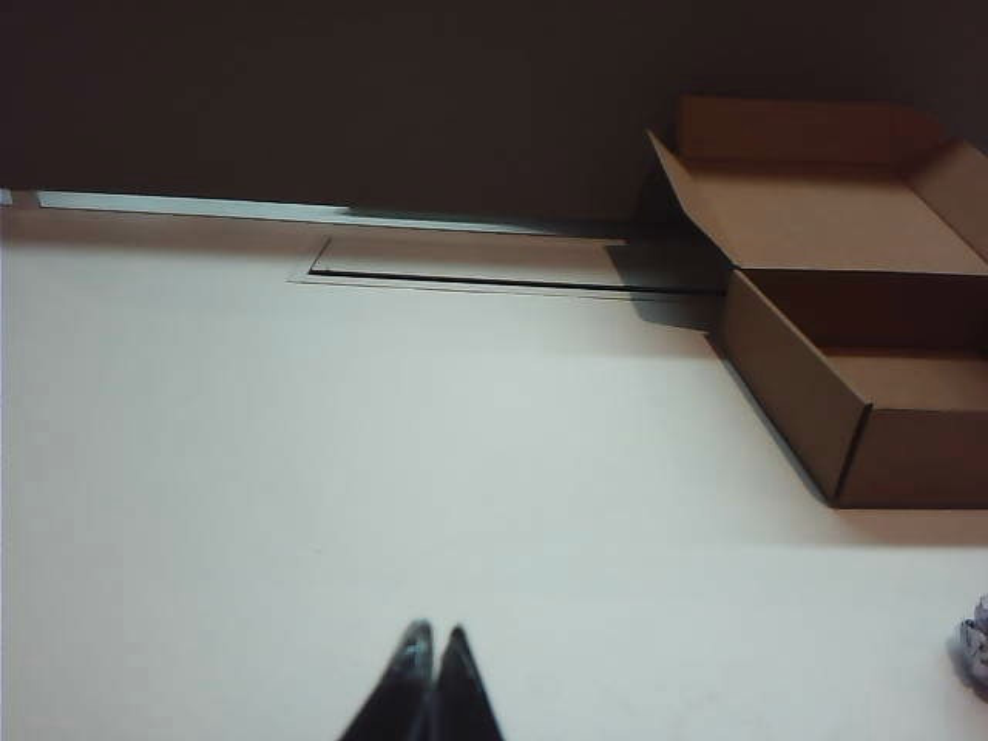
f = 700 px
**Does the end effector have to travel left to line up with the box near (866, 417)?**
Nope

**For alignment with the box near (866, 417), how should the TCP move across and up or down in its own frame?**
Right: 7.1 inches and down: 4.1 inches

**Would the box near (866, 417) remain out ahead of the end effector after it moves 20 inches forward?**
Nope

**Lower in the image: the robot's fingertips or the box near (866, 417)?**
The robot's fingertips

